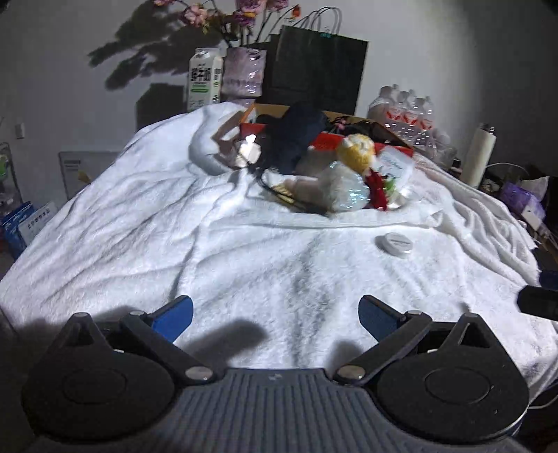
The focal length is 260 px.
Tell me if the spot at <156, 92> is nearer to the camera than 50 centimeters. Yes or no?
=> No
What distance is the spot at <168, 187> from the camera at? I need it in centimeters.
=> 32 centimeters
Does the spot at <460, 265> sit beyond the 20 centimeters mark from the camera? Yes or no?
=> Yes
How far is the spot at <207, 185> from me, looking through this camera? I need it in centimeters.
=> 32 centimeters
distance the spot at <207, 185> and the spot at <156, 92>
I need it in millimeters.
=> 700 millimeters
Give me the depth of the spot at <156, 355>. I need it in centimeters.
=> 6 centimeters
